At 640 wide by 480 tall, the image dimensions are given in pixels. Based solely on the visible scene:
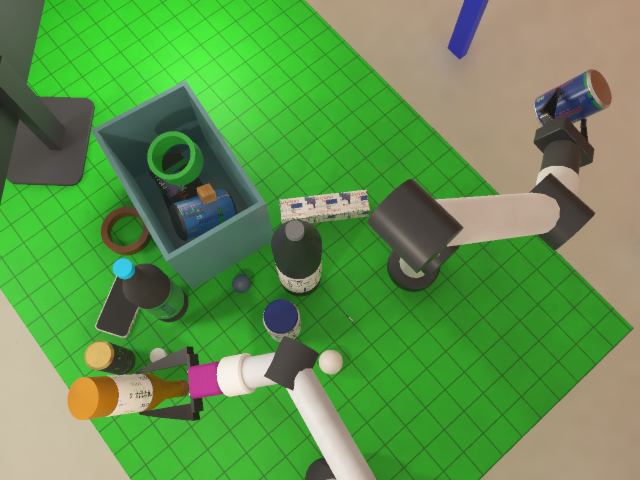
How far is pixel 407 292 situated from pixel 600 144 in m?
1.349

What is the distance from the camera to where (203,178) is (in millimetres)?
1249

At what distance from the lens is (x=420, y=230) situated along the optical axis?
0.674m

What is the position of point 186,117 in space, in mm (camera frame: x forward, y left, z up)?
(1164, 277, 254)

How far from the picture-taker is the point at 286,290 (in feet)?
3.818

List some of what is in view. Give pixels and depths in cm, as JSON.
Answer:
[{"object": "can", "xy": [109, 358], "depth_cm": 100.1}, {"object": "monitor", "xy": [19, 101], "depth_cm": 108.2}]

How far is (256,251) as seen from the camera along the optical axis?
1.202 m

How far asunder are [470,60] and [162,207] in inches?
58.93

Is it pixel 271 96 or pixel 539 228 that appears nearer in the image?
pixel 539 228

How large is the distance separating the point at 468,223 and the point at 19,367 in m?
1.685

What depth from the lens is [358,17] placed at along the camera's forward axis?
226.5 centimetres

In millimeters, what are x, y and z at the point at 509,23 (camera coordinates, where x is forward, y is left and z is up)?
(2260, -764, 873)

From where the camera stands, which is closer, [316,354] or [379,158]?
[316,354]

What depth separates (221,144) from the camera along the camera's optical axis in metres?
1.038

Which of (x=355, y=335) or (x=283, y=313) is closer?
(x=283, y=313)

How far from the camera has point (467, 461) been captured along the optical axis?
107.8 cm

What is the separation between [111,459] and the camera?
5.775 feet

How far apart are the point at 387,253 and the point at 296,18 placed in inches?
25.03
